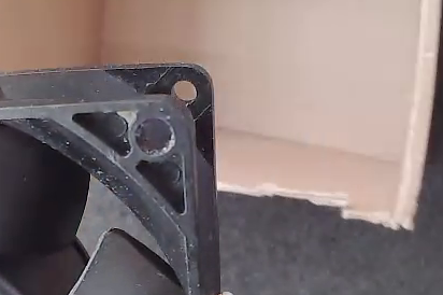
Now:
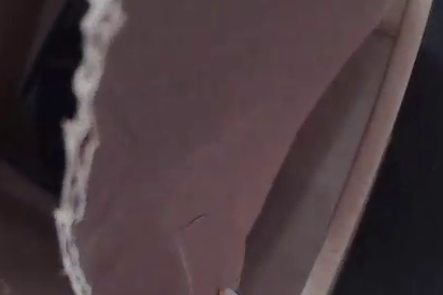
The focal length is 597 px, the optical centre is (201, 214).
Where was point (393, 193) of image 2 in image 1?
out of view
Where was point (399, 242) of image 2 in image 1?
out of view
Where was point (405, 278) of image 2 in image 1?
out of view
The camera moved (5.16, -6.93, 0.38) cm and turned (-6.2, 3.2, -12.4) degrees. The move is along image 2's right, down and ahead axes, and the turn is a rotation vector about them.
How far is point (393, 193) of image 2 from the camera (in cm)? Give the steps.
Match in image 1: out of view, so can't triangulate
Depth ≈ 22.8 cm
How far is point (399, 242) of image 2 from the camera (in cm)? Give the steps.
Match in image 1: out of view, so can't triangulate
Depth ≈ 23.2 cm
